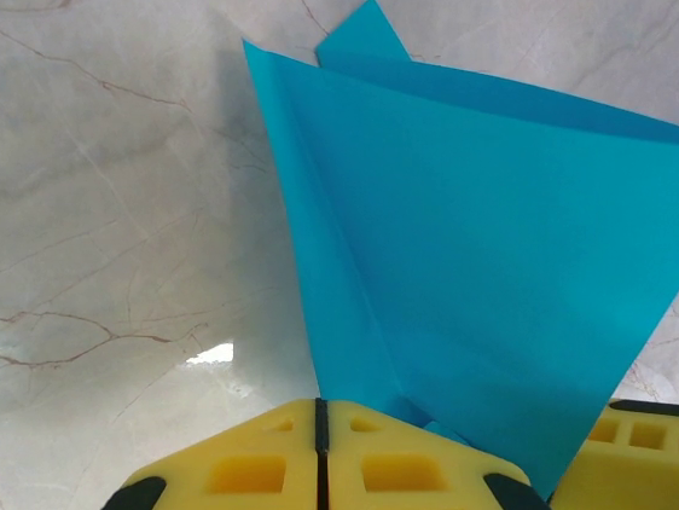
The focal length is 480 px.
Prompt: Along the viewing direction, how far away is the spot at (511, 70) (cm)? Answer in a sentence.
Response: Measured from the camera, the spot at (511, 70) is 12.6 cm away.

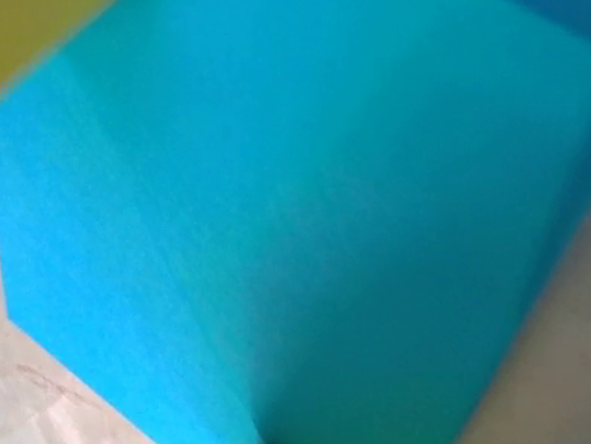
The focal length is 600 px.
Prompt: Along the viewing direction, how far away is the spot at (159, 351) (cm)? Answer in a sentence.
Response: Measured from the camera, the spot at (159, 351) is 9.8 cm away.

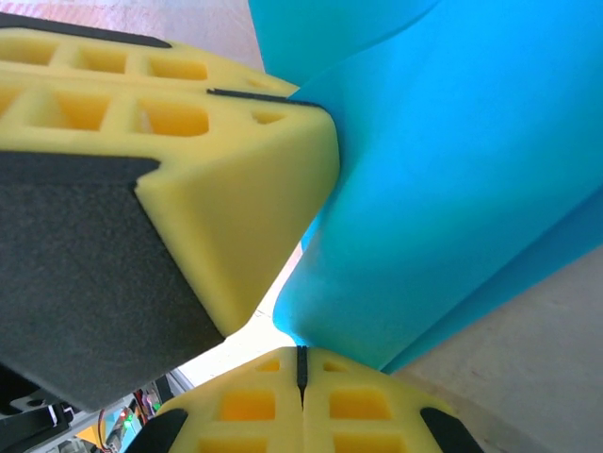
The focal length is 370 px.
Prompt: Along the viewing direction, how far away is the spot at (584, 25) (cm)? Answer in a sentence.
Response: Measured from the camera, the spot at (584, 25) is 4.0 cm away.

